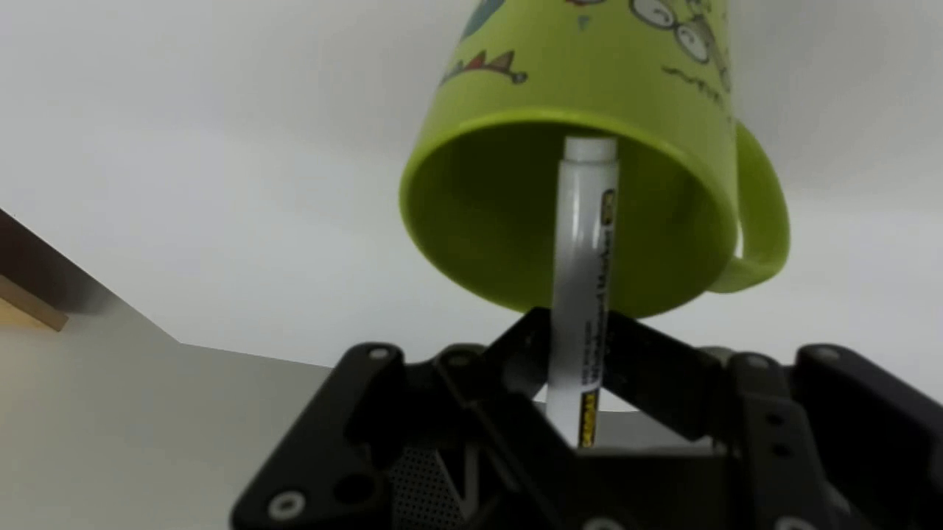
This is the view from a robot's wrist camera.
Operator: Find the true width of the white marker at x=585, y=250.
Robot: 1.4 cm
